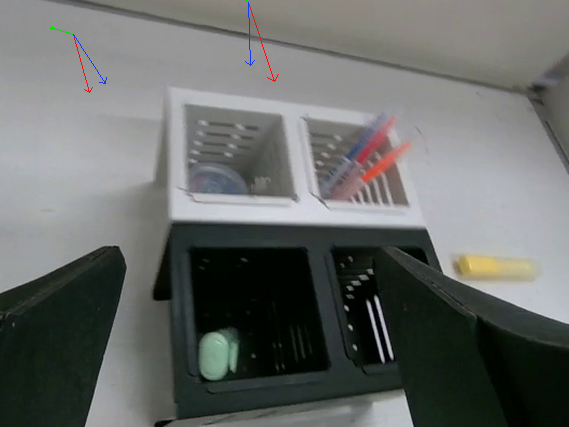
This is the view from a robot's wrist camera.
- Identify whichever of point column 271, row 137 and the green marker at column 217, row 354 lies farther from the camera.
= point column 271, row 137
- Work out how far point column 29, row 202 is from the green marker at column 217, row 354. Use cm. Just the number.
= 24.3
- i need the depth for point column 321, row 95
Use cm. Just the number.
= 54.5
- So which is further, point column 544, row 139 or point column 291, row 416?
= point column 544, row 139
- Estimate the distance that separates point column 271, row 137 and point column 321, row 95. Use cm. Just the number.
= 23.6
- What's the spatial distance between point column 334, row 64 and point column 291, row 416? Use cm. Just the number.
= 44.8
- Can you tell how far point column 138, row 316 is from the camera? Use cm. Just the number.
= 33.7
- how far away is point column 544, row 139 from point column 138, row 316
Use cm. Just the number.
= 66.2
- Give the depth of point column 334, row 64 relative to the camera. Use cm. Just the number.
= 58.5
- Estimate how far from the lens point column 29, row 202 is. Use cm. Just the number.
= 35.0
